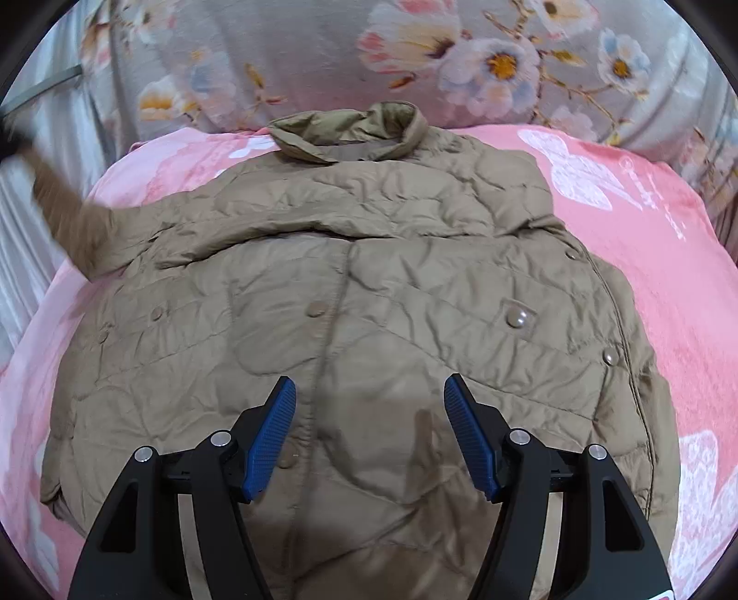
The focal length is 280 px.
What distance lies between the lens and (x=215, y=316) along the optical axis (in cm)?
18.0

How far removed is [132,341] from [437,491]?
249 mm

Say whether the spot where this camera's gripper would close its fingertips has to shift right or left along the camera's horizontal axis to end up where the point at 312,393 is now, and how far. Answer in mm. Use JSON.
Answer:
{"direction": "left", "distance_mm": 30}

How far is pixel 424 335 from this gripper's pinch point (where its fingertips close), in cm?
4.3

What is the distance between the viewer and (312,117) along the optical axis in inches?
14.36

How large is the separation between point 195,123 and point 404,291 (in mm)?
679

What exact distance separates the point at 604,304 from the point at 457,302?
10.8cm

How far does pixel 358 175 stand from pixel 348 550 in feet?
1.010

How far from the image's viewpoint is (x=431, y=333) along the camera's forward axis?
0.503ft

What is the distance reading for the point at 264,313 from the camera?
176 mm

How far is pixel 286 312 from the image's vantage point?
0.176 m

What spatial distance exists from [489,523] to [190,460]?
0.116m

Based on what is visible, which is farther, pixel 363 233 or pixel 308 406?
pixel 363 233

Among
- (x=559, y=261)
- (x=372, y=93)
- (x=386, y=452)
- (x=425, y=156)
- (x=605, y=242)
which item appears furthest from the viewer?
(x=372, y=93)

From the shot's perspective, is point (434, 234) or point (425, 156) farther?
point (425, 156)

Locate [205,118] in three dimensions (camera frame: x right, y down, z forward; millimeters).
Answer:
(-383, -444, 469)

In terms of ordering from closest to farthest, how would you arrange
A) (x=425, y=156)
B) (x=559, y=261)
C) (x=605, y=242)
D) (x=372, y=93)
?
(x=559, y=261) → (x=605, y=242) → (x=425, y=156) → (x=372, y=93)

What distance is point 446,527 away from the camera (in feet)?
0.295

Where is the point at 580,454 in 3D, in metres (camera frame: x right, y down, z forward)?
(0.066, 0.046, 0.064)

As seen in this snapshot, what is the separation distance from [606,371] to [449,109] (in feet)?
1.739

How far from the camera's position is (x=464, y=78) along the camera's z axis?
36.7 cm

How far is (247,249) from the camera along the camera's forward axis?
0.223m

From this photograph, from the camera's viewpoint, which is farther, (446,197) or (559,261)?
(446,197)

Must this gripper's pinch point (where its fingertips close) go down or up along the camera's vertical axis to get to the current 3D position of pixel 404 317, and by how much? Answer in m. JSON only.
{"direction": "up", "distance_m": 0.032}

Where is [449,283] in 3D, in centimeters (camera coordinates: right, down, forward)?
(4.9, -1.7, 17.5)

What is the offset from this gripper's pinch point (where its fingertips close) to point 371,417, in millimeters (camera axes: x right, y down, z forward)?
(-1, 14, -1)

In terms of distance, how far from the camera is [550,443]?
0.344ft
